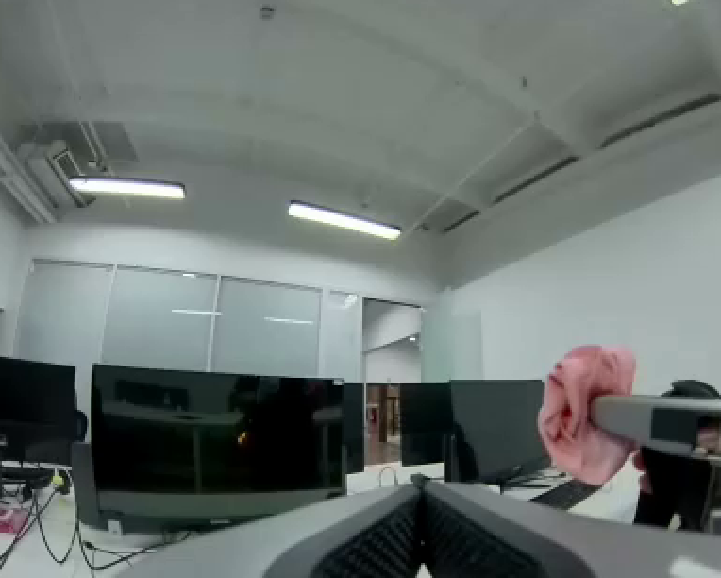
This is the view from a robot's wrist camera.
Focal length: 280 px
1. For this image, determine the depth of the point at (312, 221).
362 cm.
2. what is distance of the point at (620, 206) to the camera
190 cm.
3. How far is the point at (184, 272) from where the picture was taken?
293 cm.
4. What is the distance between the camera and the point at (487, 306)?
305 cm.
5. How far would I have to move to get from the point at (223, 108) to the point at (620, 206) in a straight line?
363 cm.
6. between the point at (446, 431) and the point at (223, 108) which is further from camera
The point at (223, 108).
7. Range to the point at (484, 427)?
82 cm.
